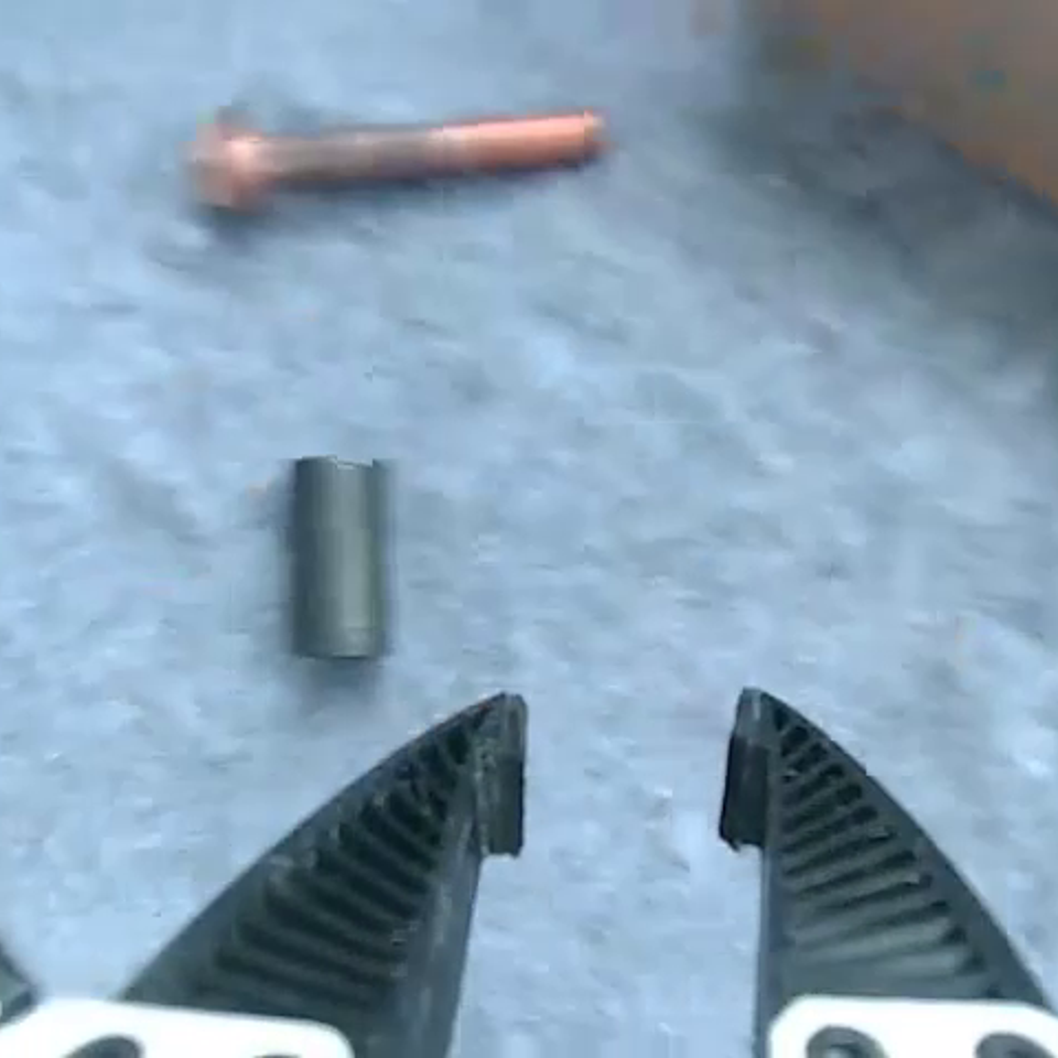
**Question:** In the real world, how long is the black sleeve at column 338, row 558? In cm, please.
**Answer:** 3.4 cm

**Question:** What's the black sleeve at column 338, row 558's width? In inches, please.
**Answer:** 0.7 in

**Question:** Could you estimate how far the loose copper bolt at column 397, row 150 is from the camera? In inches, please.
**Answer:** 7.1 in

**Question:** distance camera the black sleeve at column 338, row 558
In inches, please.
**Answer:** 6.6 in

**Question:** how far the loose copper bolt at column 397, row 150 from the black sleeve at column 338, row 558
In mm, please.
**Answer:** 75 mm

